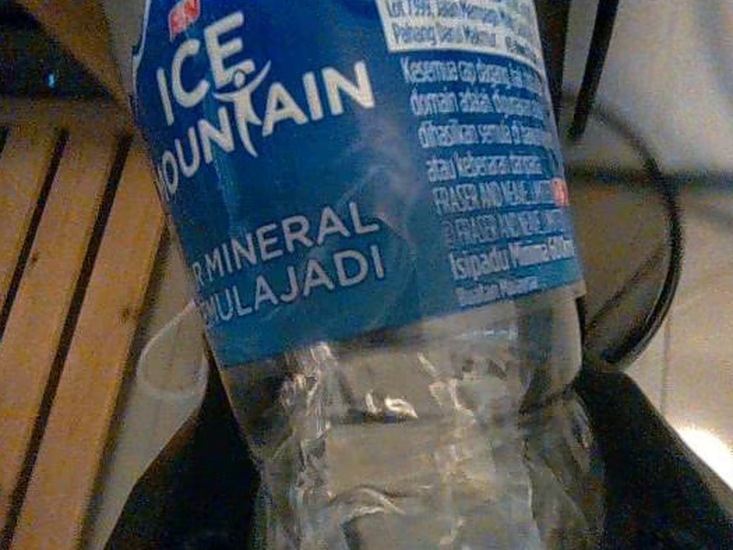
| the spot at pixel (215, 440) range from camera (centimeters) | 6.7 |
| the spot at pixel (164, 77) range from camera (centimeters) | 6.3 |
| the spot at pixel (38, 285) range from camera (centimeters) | 64.4 |
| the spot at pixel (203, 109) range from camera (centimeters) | 6.1 |
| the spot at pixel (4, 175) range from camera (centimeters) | 69.1 |
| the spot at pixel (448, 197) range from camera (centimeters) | 6.0 |
